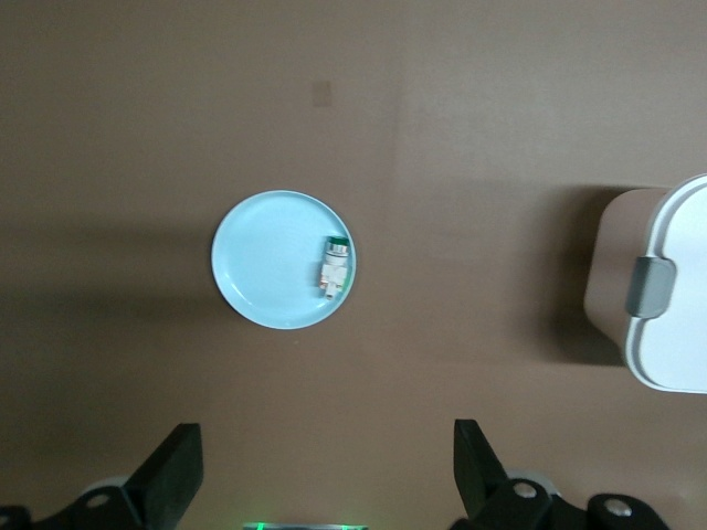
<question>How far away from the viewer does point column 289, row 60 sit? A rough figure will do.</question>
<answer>roughly 51cm</answer>
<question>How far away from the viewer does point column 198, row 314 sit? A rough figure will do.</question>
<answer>roughly 59cm</answer>
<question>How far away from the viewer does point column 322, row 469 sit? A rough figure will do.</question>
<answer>roughly 65cm</answer>
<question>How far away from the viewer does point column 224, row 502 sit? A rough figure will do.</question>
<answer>roughly 66cm</answer>
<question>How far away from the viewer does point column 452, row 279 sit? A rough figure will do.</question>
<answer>roughly 59cm</answer>
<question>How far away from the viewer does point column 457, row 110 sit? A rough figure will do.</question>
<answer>roughly 54cm</answer>
